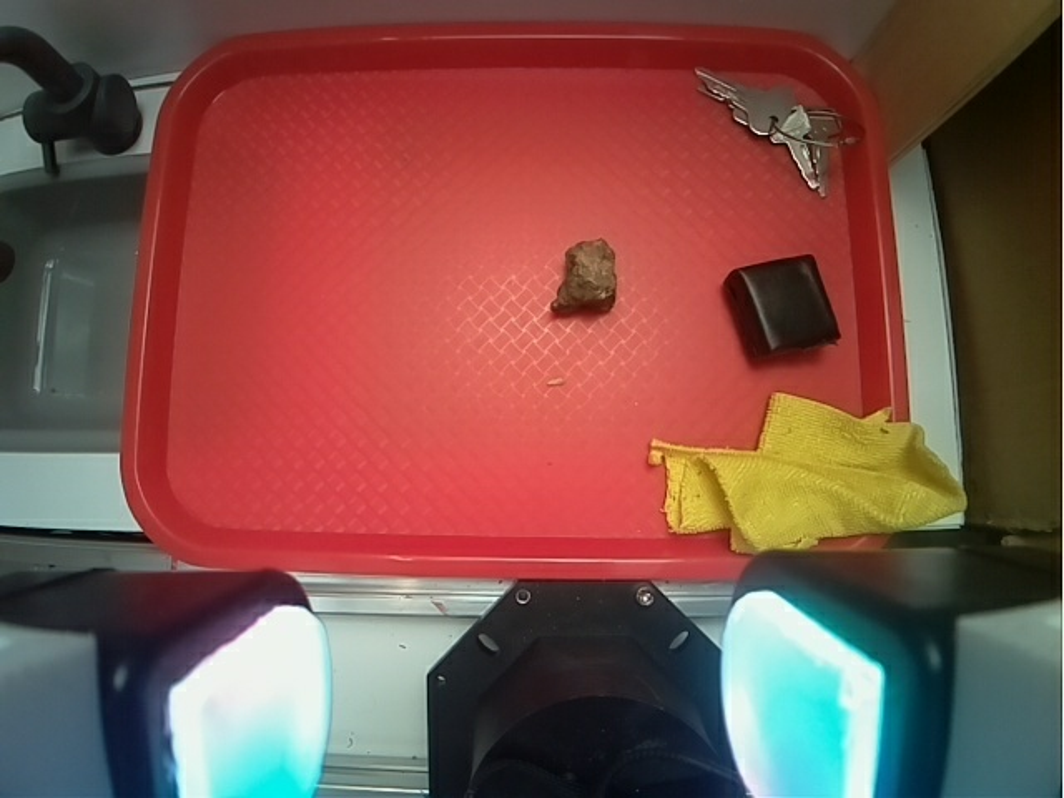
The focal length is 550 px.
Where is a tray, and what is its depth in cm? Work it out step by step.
Pixel: (499, 544)
Opposite edges: (135, 301), (898, 301)
Apparent size = 898 − 135 = 763 px
Real size ≈ 41.1 cm
Distance from the camera = focal length × real size ÷ apparent size = 550 × 41.1 ÷ 763 = 29.6 cm
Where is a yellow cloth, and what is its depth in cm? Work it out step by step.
Pixel: (808, 481)
Opposite edges: (666, 494), (928, 446)
Apparent size = √((928 − 666)² + (494 − 446)²) = 266 px
Real size ≈ 14.0 cm
Distance from the camera = focal length × real size ÷ apparent size = 550 × 14.0 ÷ 266 = 28.9 cm
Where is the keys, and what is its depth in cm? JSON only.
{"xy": [780, 118], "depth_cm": 30.5}
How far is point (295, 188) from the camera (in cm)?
30.8
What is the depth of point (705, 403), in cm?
29.9
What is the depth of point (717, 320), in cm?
30.2
